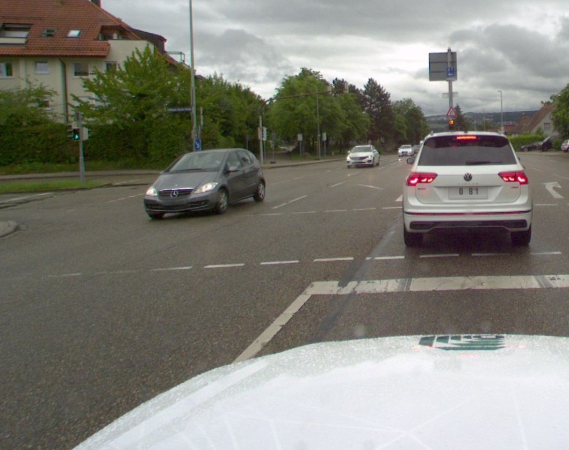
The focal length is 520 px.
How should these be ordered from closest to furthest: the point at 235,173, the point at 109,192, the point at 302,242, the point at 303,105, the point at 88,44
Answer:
the point at 302,242 → the point at 235,173 → the point at 109,192 → the point at 88,44 → the point at 303,105

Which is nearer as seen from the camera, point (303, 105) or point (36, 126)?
point (36, 126)

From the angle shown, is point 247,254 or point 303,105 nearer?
point 247,254

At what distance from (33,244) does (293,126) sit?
2112 inches

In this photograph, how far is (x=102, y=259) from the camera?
29.7 ft

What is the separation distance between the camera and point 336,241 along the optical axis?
8410 millimetres

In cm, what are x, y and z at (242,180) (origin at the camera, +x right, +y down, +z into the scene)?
(-97, -121, 1490)

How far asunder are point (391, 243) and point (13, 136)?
38956mm

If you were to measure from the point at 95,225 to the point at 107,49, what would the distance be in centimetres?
3645

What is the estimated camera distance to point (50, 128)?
135 feet

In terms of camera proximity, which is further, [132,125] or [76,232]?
[132,125]

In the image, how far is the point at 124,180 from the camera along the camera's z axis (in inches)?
1296

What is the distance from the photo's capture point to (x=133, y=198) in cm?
2215

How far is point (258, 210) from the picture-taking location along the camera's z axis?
544 inches

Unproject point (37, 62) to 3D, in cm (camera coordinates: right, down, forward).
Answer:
(-1811, -1279, 4702)

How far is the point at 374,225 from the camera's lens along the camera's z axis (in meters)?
9.61

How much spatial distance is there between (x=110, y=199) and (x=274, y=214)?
11.3m

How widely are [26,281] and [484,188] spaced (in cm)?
582

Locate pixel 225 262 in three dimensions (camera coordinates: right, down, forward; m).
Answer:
(-0.68, 0.46, 7.80)

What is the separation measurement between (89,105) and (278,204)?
93.7ft

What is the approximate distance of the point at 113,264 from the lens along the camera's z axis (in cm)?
847

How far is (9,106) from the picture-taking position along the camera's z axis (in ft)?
137

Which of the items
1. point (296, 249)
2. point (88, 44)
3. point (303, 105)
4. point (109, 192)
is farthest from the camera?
point (303, 105)
